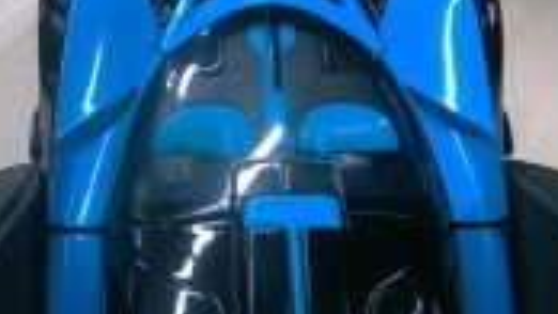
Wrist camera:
* **depth reading for pixel (524, 219):** 0.087 m
* **pixel (367, 17) camera distance:** 0.092 m
* **range to pixel (325, 24):** 0.089 m
* **sensor-to-pixel (418, 187) distance:** 0.084 m
* **pixel (84, 165) distance from lens:** 0.084 m
* **pixel (402, 88) distance from viewpoint:** 0.089 m
